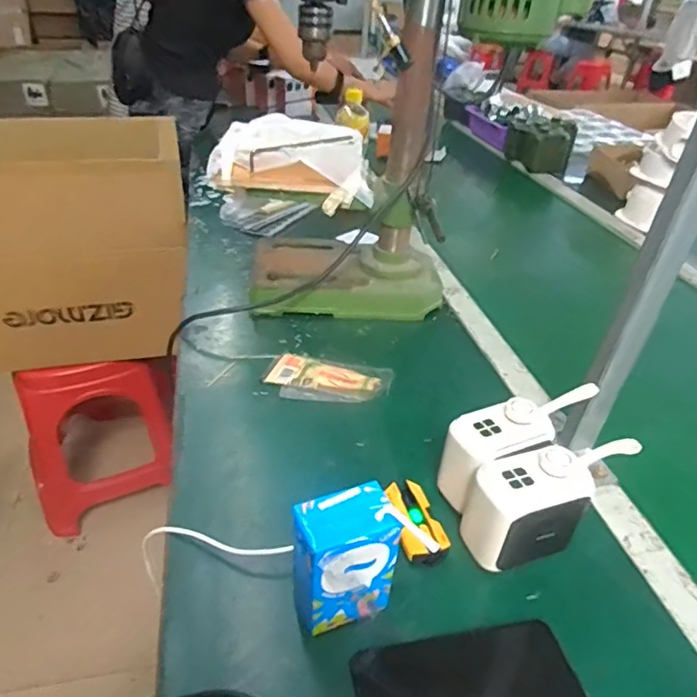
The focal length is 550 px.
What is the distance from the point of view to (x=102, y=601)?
1.209 metres

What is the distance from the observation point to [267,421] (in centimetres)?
61.3

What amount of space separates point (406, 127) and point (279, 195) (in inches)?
7.37

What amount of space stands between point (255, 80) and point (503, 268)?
121.3cm

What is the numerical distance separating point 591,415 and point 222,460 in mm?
377

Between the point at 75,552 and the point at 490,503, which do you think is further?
the point at 75,552

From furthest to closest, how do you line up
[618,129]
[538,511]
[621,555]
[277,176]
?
[618,129] > [277,176] > [621,555] > [538,511]

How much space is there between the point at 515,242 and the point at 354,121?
0.396 meters

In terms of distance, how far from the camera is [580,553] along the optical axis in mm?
457

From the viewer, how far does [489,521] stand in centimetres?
42.6

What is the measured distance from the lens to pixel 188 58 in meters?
1.620

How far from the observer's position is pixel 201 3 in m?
1.538

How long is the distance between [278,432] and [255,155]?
34.6 centimetres

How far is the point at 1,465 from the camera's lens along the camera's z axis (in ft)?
6.402

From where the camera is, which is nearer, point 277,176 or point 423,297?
point 277,176

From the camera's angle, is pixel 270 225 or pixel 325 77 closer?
pixel 270 225

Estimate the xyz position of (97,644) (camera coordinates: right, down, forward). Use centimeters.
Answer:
(-56.7, 66.9, 118.3)

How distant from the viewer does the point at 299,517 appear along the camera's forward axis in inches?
14.14

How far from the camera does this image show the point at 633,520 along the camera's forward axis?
50.8 centimetres

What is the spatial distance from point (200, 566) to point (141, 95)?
5.182 ft

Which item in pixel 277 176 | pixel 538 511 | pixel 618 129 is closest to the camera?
pixel 538 511

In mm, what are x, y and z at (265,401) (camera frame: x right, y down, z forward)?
(-98, 63, 635)

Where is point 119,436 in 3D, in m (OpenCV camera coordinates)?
(-0.688, 0.267, 1.617)
